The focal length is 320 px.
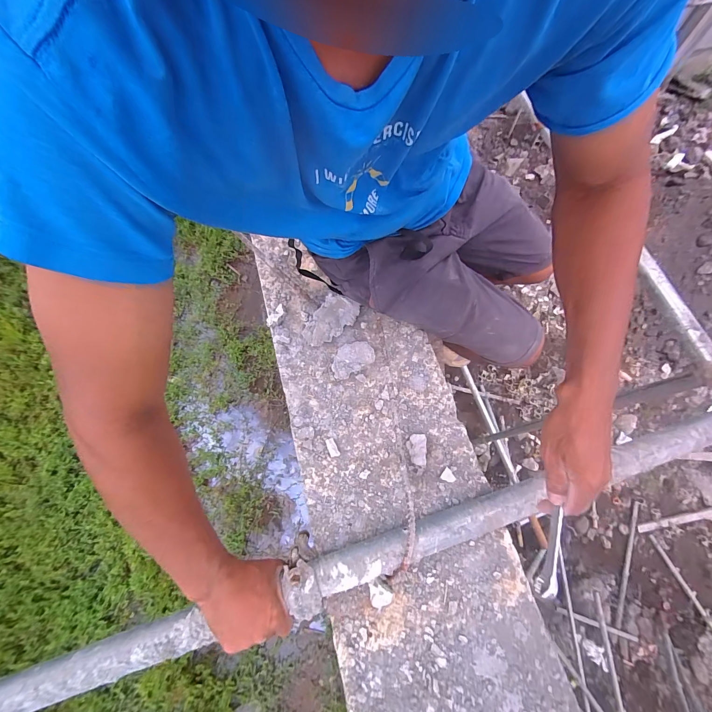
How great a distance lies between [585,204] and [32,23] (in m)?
0.438

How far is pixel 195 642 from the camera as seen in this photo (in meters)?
0.401

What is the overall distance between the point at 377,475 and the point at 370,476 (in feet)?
0.038

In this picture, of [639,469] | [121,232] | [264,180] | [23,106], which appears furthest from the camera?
[639,469]

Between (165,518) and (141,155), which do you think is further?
(165,518)

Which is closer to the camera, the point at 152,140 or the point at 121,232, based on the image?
the point at 152,140

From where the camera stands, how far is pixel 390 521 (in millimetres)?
496

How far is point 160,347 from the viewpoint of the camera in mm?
265

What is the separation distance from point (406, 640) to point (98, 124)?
24.65 inches

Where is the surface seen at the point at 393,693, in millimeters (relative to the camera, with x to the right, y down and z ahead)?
(50, 456, 428)

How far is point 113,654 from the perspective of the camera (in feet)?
1.277

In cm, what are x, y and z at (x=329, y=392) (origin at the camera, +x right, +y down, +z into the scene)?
(-4.9, 6.7, 58.2)

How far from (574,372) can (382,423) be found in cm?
30.1

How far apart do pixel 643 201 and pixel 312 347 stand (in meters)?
0.495

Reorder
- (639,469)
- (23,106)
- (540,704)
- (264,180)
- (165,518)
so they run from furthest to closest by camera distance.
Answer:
(639,469)
(540,704)
(165,518)
(264,180)
(23,106)

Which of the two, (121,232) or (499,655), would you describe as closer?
(121,232)

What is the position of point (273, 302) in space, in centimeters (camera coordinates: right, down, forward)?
(-17.1, -11.1, 65.3)

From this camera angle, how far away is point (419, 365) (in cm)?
60.0

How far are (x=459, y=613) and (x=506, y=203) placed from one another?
0.710 meters

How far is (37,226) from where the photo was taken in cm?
17.5

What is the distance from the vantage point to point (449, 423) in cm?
55.8

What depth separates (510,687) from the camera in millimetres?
430

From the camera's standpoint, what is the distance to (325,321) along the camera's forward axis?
60.5 cm
